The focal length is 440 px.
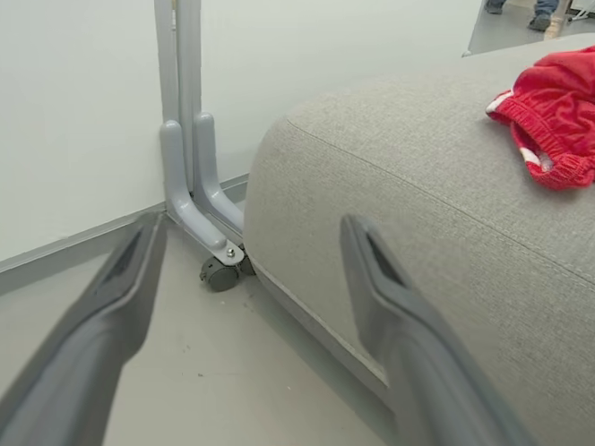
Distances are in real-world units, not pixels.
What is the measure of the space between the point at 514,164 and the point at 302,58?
551 millimetres

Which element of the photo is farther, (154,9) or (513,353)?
(154,9)

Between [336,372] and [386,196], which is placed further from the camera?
[336,372]

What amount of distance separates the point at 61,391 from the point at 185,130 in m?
0.738

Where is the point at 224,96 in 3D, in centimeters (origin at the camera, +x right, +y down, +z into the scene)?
(-13.1, -23.2, 78.3)

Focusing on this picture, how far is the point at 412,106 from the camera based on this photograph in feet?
1.742

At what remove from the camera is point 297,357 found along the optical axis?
652 millimetres

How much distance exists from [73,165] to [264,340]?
0.397 meters

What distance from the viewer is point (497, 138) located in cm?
47.0

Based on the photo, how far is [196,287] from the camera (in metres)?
0.735

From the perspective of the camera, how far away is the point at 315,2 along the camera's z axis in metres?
0.827

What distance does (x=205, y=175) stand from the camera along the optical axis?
2.663 ft

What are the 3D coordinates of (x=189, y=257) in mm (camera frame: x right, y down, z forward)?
(-197, 63, 792)

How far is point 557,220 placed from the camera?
386 millimetres

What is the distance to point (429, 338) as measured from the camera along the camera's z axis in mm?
78

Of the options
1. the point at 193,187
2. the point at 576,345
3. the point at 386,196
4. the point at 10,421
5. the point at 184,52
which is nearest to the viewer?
the point at 10,421

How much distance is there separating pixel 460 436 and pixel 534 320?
0.347m

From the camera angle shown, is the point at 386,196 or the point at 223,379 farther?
the point at 223,379

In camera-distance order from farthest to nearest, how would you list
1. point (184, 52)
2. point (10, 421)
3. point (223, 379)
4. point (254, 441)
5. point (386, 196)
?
point (184, 52) > point (223, 379) > point (254, 441) > point (386, 196) > point (10, 421)

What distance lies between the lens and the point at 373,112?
1.724 feet

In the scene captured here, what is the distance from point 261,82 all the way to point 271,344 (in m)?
0.480

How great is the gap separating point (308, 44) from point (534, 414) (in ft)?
2.382

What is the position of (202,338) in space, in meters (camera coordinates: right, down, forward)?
(-0.141, 0.174, 0.653)
